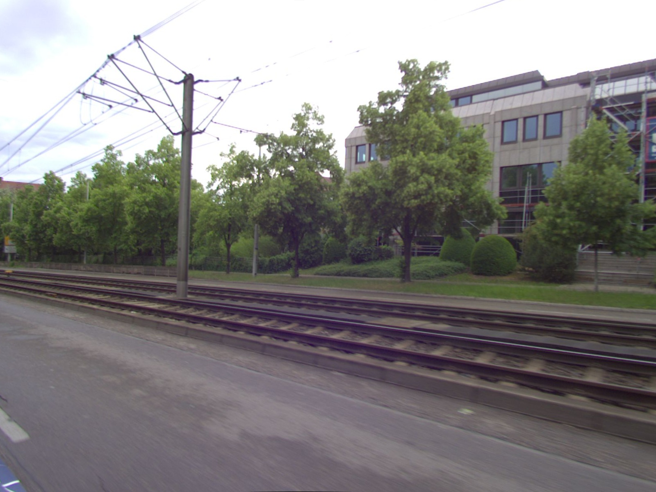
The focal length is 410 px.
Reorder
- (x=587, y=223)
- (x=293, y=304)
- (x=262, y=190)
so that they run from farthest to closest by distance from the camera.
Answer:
(x=262, y=190), (x=587, y=223), (x=293, y=304)

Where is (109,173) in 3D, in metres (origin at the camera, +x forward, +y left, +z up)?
(43.74, 24.15, 7.83)

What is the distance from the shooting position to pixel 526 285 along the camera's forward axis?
2240 cm

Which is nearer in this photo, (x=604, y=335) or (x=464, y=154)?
(x=604, y=335)

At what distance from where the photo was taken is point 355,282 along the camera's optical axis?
24.6 m

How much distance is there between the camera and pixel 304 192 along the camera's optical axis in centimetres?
2500

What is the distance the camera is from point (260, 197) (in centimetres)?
2676

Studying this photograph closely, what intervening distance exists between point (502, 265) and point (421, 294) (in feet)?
26.1

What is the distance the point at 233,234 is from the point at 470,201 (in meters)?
19.0

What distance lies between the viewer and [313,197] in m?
26.2

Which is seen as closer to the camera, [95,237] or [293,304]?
[293,304]

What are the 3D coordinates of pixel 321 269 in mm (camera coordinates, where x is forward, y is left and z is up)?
(32124, 513, -1814)

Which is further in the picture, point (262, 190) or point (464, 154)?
point (262, 190)

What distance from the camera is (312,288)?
23222 millimetres

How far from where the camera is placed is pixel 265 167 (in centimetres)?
2786

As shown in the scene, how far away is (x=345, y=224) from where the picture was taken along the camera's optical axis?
89.9ft

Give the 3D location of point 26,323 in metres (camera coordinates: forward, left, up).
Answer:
(8.45, 6.51, -1.63)

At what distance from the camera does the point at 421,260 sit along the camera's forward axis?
3166 cm

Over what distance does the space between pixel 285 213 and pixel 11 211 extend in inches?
2863

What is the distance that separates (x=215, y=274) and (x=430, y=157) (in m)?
24.5

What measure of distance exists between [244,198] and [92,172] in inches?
857

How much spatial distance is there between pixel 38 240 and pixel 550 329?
63747 millimetres

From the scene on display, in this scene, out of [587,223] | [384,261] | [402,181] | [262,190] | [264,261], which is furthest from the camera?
[264,261]
